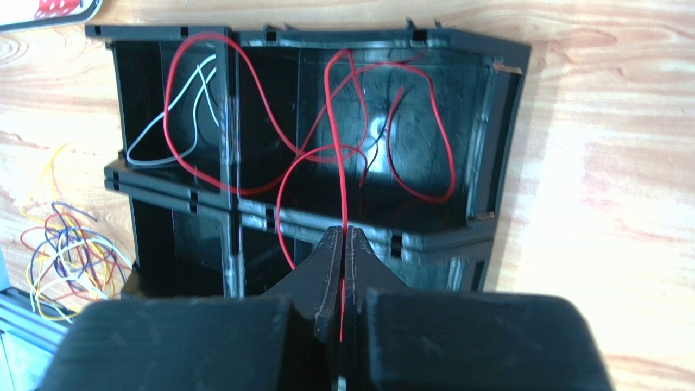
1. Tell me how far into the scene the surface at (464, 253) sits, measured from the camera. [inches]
8.8 in
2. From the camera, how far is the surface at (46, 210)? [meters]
0.485 m
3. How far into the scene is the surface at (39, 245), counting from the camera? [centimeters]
51.5 cm
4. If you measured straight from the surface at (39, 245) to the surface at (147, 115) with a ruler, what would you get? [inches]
13.7 in
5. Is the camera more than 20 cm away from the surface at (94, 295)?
Yes
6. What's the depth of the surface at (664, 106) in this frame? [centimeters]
20.8 cm
